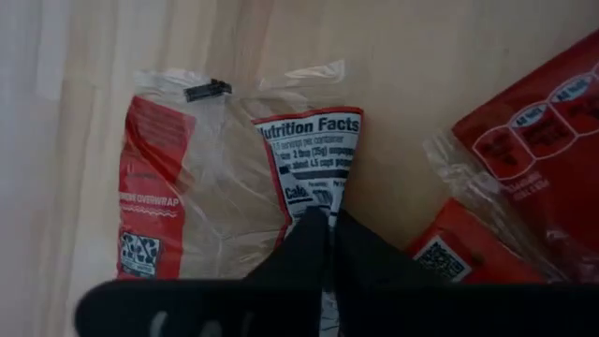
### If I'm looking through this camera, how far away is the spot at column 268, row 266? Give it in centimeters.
6 cm

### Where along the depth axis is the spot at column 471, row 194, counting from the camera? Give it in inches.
3 in

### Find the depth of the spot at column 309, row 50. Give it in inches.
4 in

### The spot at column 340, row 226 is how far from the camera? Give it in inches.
3 in

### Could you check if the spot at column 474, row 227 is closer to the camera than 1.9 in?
No

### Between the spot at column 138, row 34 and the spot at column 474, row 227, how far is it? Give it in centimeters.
13 cm

